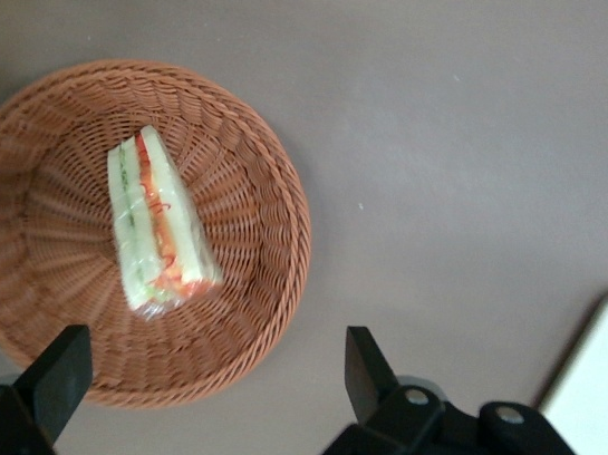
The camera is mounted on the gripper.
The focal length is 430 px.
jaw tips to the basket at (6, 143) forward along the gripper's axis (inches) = 8
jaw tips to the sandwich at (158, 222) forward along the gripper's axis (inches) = 6
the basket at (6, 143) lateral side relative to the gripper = left
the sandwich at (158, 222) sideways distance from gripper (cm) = left by 5
